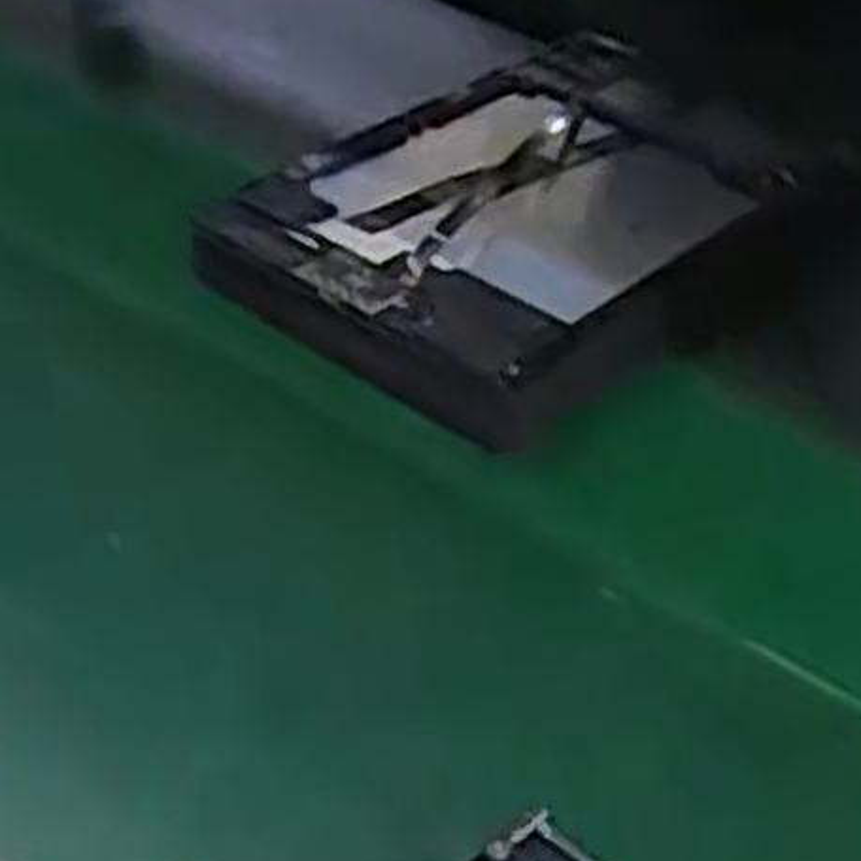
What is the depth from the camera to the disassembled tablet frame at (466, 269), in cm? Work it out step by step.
Edge pixels: (193, 258), (813, 193)
Real span parallel to the image plane ≈ 24.5 cm
Span in pixels = √((813 - 193)² + (258 - 193)²) = 623 px
Focal length ≈ 1510 px
Distance from the camera = focal length · real span / span in pixels = 1510 · 24.5 / 623 = 59.4 cm
